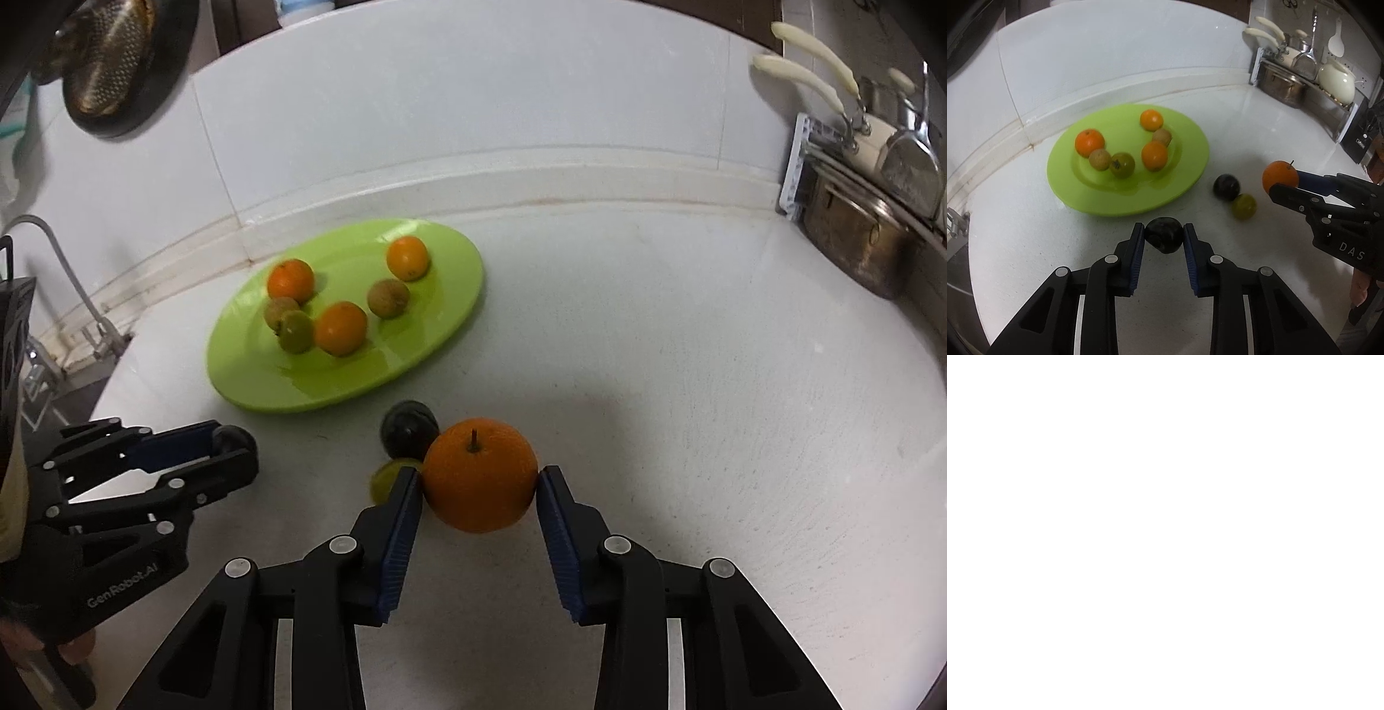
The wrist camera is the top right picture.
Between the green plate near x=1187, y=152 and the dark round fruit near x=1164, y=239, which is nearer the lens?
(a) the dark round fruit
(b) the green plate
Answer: a
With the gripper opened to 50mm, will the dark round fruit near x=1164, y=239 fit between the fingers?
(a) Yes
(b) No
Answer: a
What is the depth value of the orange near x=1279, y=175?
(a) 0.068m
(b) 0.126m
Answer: b
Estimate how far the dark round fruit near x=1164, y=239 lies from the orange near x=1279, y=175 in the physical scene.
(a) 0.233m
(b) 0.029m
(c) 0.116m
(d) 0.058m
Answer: c
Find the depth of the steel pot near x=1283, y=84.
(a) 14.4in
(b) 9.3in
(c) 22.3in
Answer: a
